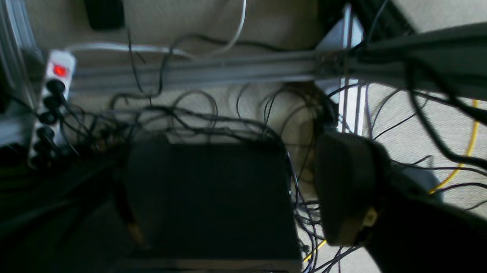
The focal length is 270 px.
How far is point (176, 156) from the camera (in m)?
0.628
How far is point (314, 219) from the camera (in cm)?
74.2
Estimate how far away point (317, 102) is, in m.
0.681
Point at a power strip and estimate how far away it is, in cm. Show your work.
Pixel: (43, 153)
Endpoints: (43, 169), (60, 50)
Size in the image = √((60 - 43)² + (169 - 50)²) = 120 px
Real size ≈ 29.8 cm
Distance from the camera = focal length × real size / size in the image = 270 × 29.8 / 120 = 67.0 cm
